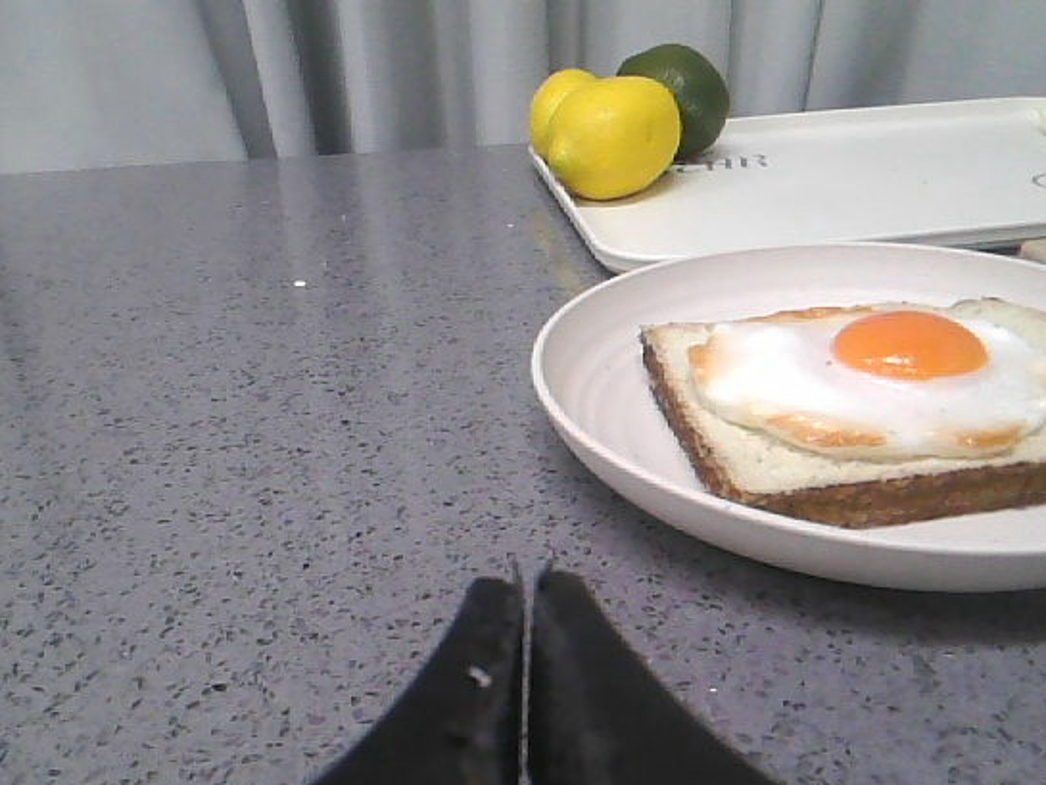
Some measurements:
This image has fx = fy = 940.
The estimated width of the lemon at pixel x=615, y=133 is 7.1 centimetres.
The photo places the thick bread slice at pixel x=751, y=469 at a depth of 24.0 centimetres.
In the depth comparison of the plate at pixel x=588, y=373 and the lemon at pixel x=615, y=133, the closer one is the plate.
